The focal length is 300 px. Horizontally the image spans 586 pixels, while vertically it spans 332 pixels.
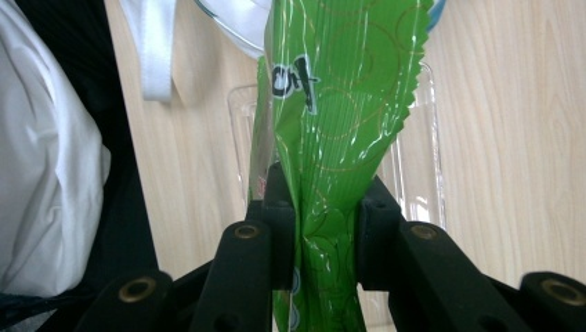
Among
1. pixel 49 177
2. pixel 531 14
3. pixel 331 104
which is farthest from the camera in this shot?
pixel 49 177

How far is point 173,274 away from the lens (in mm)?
313

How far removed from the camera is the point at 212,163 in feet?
1.003

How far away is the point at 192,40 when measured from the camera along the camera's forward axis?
295 millimetres

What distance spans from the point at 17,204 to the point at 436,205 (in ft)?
1.400

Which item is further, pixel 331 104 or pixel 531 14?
pixel 531 14

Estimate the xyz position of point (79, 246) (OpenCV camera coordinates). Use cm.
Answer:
(-25.5, 9.7, 35.7)

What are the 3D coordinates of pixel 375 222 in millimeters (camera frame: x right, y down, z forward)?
(21, 14, 76)

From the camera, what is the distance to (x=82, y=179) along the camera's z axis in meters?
0.334

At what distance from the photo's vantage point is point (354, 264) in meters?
0.082

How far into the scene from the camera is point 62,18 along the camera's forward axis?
34.3cm

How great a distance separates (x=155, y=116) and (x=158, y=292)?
280 mm

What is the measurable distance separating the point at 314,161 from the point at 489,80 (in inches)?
12.12

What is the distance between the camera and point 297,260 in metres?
0.080

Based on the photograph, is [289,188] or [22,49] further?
[22,49]

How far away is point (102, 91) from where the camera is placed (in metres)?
0.337

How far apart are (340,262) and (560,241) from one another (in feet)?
1.181

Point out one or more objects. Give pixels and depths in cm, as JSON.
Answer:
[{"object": "packet", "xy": [337, 104], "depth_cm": 7.0}, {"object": "tray", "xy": [420, 192], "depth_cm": 30.9}]
